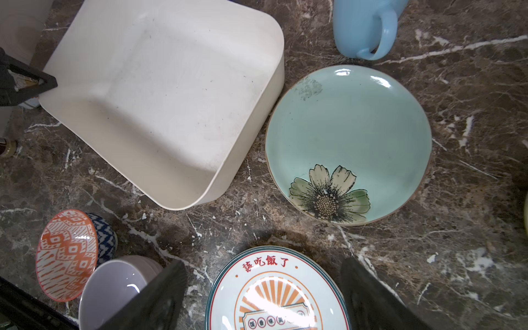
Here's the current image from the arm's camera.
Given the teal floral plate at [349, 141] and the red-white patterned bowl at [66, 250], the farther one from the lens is the red-white patterned bowl.
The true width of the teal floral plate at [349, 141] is 195 mm.
